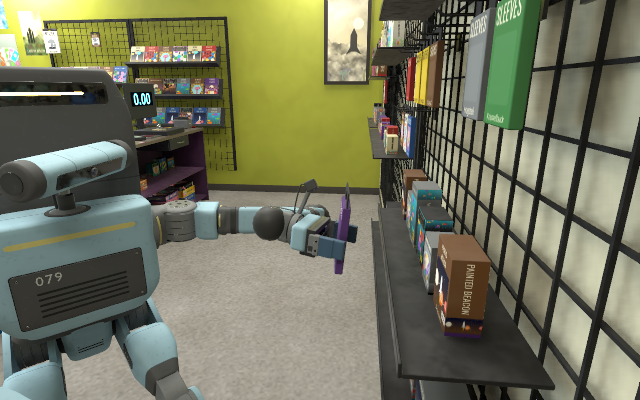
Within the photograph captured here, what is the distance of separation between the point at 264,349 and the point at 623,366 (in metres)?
1.970

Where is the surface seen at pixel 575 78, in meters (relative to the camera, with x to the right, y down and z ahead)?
(0.312, -0.148, 0.462)

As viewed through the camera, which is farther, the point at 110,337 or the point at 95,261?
the point at 110,337

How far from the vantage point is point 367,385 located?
73.17 inches

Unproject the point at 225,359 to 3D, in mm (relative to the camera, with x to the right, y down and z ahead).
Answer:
(-509, 858, 2038)

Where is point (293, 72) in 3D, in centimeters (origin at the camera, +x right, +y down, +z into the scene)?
(-33.7, -162.3, 482.1)

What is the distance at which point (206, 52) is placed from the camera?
476.5 cm

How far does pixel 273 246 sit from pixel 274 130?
2084 millimetres

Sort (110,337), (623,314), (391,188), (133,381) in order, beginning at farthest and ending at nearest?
1. (391,188)
2. (133,381)
3. (110,337)
4. (623,314)

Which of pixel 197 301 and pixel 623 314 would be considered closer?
pixel 623 314

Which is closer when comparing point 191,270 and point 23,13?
point 191,270

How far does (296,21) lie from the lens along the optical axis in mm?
4647

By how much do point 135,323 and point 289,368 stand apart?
2.965 feet

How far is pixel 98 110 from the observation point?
1088mm

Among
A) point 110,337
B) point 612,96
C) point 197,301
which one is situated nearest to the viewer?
point 612,96

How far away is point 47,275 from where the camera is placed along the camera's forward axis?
0.917 metres

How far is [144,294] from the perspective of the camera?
108.5 centimetres

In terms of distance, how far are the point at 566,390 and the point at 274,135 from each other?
4.831m

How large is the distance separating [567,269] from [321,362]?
5.766 ft

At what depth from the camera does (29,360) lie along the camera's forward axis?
3.862ft

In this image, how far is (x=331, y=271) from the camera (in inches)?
118.54

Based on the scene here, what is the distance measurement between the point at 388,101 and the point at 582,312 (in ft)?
10.950

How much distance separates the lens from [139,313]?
1.360 meters
